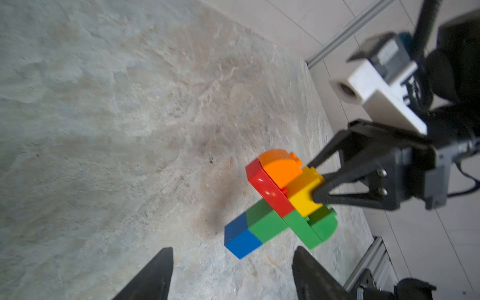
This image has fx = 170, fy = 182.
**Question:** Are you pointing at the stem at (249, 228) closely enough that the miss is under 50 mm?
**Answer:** nope

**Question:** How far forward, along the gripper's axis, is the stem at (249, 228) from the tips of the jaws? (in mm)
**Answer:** approximately 80 mm

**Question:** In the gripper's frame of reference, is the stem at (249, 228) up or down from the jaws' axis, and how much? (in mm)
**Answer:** down: 73 mm

